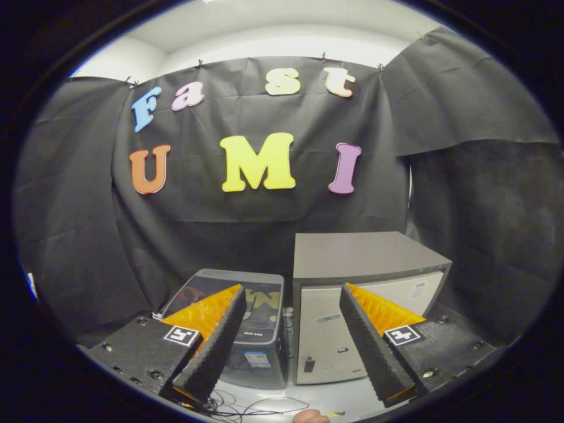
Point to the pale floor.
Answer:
(338, 400)

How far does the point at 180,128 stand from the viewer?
0.836 m

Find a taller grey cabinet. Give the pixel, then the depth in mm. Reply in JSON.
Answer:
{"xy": [366, 276], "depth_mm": 298}

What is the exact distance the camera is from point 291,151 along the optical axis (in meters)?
0.834

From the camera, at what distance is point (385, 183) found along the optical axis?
0.816 m

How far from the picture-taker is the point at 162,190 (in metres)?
0.910

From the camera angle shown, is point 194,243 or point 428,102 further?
point 194,243

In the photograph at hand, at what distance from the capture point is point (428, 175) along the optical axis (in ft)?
2.235

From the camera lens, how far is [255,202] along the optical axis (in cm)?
88.7

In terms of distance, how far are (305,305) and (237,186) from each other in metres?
0.697

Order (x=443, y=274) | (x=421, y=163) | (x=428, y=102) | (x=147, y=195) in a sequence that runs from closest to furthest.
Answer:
(x=443, y=274) < (x=428, y=102) < (x=421, y=163) < (x=147, y=195)

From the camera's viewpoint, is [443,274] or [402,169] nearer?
[443,274]

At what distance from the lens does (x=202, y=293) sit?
55.3 cm

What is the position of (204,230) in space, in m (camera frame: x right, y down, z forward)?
(-0.405, 0.109, 0.928)

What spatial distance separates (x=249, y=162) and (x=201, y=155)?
26.5 centimetres

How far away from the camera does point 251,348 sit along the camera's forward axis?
36.7 cm

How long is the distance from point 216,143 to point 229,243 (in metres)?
0.579

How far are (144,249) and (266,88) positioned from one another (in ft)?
4.278

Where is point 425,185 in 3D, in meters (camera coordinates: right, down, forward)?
(0.682, -0.149, 0.710)
